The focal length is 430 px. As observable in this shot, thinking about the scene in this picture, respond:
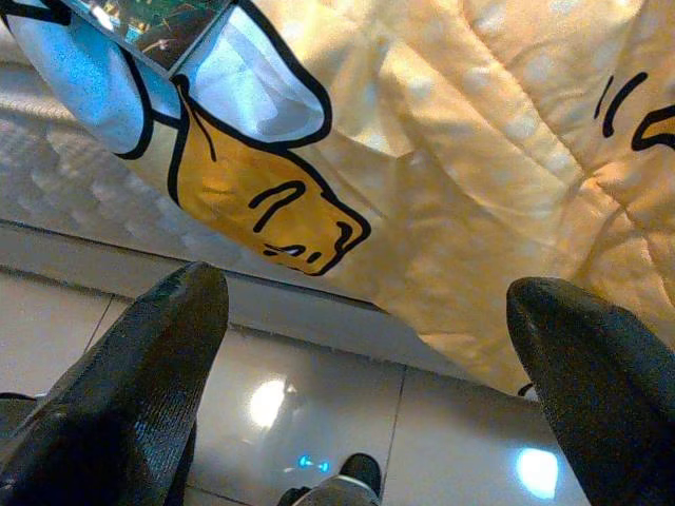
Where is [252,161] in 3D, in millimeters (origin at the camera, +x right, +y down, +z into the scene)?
(-52, -53, 257)

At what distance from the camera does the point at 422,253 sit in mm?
302

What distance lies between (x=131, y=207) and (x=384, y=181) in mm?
273

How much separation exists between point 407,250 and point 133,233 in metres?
0.316

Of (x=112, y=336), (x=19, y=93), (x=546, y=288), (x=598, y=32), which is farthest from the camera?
(x=19, y=93)

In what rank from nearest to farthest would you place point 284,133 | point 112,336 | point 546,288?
1. point 112,336
2. point 546,288
3. point 284,133

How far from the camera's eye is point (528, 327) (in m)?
0.093

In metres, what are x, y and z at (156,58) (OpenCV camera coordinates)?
(-0.096, -0.101, 0.223)

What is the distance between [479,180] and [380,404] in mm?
528

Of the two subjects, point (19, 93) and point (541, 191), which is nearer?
point (541, 191)

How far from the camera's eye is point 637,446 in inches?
2.45

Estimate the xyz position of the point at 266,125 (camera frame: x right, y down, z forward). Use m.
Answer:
(-0.041, -0.069, 0.238)

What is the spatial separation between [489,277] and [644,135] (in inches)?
4.47

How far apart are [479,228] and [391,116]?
0.272 feet

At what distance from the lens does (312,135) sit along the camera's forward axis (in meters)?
0.238

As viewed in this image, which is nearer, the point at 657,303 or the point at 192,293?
the point at 192,293

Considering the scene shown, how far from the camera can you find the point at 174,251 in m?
0.479

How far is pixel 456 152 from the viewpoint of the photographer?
22.0cm

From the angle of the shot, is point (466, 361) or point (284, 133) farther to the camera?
point (466, 361)

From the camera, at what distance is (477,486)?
61.3 centimetres

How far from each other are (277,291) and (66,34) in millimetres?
336

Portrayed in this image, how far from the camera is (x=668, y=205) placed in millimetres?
210

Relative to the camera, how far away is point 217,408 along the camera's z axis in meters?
0.698
